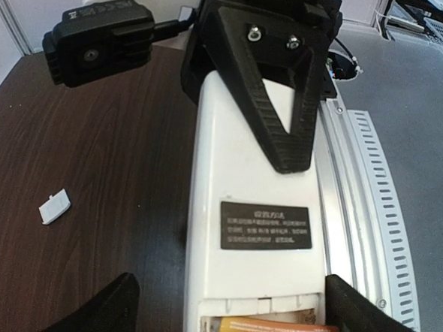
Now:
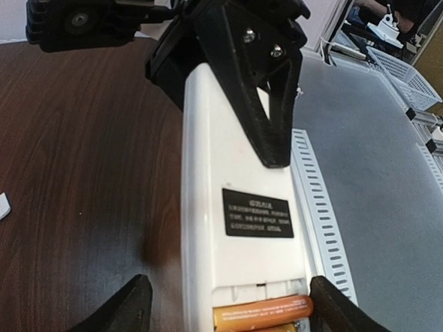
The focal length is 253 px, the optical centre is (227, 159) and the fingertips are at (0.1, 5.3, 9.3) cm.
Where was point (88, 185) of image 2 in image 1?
[147, 176]
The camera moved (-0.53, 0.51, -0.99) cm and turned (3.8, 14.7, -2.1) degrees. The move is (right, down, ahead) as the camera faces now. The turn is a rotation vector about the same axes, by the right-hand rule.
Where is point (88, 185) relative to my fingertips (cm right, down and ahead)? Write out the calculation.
In image 1: (147, 176)
Lens distortion: too large to triangulate
Depth by eye ≈ 27.9 cm
Right of the camera ≈ -17.0 cm
Down from the camera ≈ 3.2 cm
From the fingertips = (right, down, depth) − fingertips = (-17.0, 3.2, 27.9) − (0.1, 5.3, 9.3) = (-17.1, -2.1, 18.6) cm
Between the fingers? no
